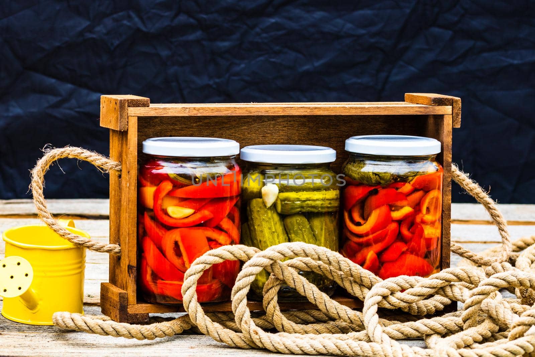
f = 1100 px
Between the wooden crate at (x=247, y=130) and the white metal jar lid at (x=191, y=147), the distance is 12.3cm.
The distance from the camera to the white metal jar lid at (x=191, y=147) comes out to 92.8cm.
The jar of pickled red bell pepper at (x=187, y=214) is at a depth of 92.5cm.
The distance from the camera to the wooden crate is 104.0cm.
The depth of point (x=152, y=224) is 93.8cm.
